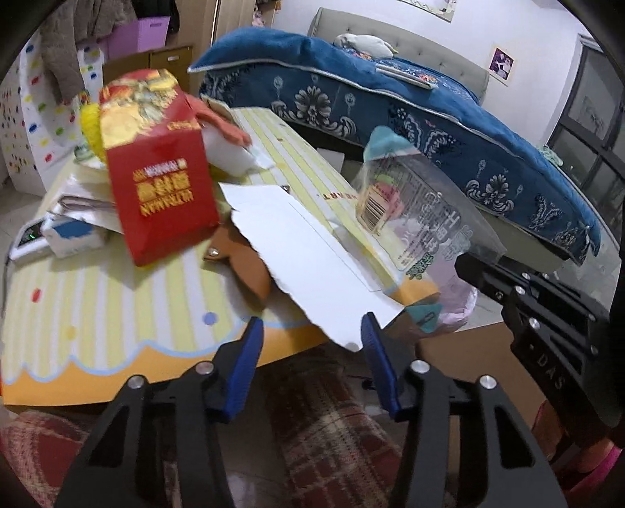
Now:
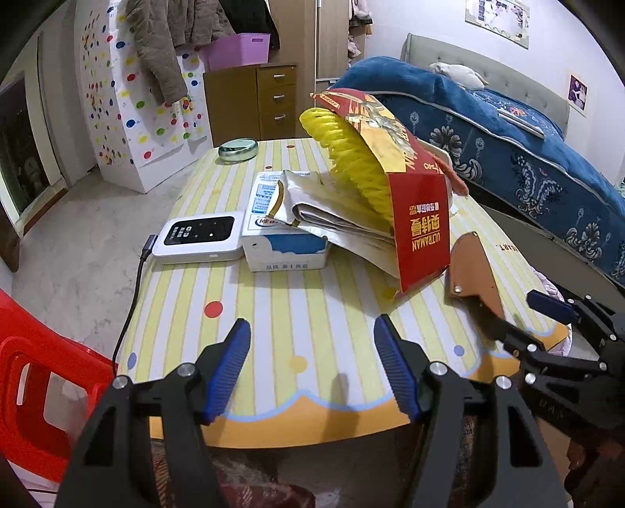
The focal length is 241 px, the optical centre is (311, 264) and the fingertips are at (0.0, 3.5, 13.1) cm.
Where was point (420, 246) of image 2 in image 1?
[157, 210]
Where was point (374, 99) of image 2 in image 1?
[162, 75]
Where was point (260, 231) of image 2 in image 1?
[51, 224]
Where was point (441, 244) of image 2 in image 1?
[197, 202]
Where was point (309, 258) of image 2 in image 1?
[88, 239]
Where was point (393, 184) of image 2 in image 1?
[111, 156]
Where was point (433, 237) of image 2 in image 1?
[179, 197]
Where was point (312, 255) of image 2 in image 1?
[89, 236]
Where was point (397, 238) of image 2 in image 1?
[118, 207]
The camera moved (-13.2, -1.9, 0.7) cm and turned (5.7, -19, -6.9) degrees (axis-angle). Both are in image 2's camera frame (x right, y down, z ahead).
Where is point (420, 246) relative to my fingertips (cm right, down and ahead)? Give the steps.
Same point in image 1: (157, 210)
Lens distortion: too large to triangulate
Depth ≈ 16.4 cm
Right of the camera ≈ 8.0 cm
Down from the camera ≈ -1.3 cm
From the fingertips = (right, down, depth) - fingertips = (8.0, -1.3, 16.4) - (0.0, 3.5, 13.1) = (8.0, -4.8, 3.3) cm
If I closed now, would that point be between the fingertips? no
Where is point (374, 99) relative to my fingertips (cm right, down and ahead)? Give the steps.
Same point in image 1: (162, 75)
Lens distortion: too large to triangulate
Depth ≈ 19.8 cm
Right of the camera ≈ 6.4 cm
Down from the camera ≈ -16.8 cm
From the fingertips = (right, down, depth) - fingertips = (6.4, -16.8, 19.8) - (0.0, 3.5, 13.1) = (6.4, -20.3, 6.7) cm
If I closed now, would that point be between the fingertips? no
